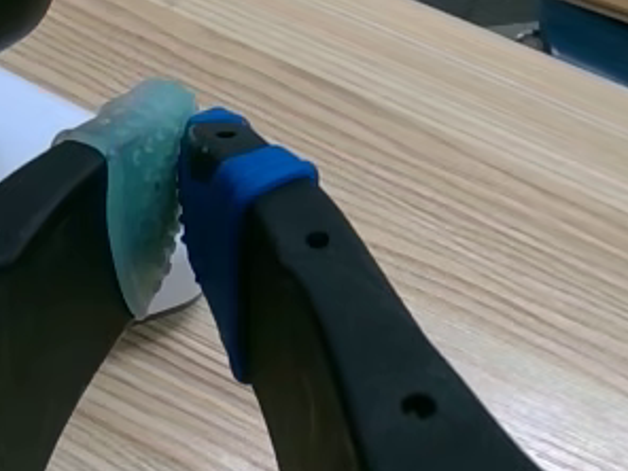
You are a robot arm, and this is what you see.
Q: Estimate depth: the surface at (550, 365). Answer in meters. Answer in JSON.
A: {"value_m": 0.275}
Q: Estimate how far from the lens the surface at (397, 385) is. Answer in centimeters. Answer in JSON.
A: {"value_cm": 7.2}
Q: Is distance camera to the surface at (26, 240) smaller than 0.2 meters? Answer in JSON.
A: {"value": true}
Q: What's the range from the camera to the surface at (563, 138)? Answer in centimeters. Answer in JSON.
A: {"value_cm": 33.8}
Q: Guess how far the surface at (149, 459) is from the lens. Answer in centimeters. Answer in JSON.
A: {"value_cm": 23.0}
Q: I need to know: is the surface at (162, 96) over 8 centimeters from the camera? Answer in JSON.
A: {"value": true}
